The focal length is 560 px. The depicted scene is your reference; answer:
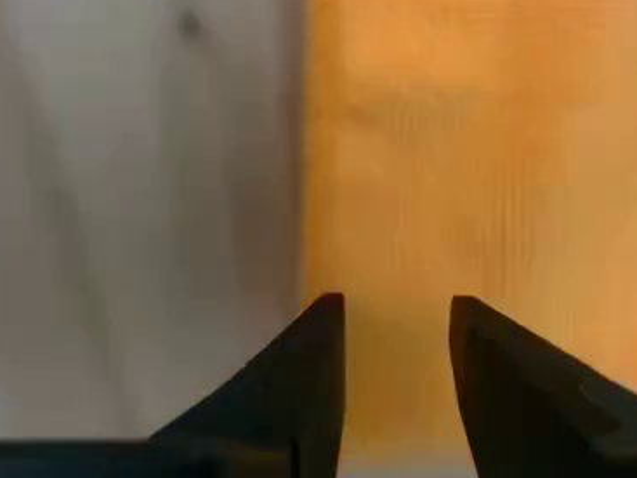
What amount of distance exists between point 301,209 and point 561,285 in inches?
2.38

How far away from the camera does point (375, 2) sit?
0.102 meters

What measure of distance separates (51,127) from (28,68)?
10 millimetres

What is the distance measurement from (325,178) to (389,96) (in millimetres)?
20

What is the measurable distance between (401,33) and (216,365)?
0.248 ft

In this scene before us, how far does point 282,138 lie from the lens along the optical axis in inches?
4.28

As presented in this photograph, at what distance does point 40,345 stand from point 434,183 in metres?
0.083

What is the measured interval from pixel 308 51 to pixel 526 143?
0.157ft

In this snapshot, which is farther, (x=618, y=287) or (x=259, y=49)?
(x=618, y=287)

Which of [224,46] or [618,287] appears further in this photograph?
[618,287]

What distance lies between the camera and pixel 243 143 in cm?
10.8

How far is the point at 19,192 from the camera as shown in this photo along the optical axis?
10.5cm

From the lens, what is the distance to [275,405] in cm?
6.4

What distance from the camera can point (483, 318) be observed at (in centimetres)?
9.2

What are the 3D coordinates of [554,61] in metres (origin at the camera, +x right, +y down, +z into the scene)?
(0.047, -0.035, 0.108)

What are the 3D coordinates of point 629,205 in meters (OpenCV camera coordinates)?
(0.068, -0.007, 0.119)

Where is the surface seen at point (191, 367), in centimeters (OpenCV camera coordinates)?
(-2.6, 2.6, 11.8)

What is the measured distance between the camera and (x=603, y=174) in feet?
0.381

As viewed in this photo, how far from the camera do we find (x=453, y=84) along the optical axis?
107mm

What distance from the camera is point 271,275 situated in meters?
0.115
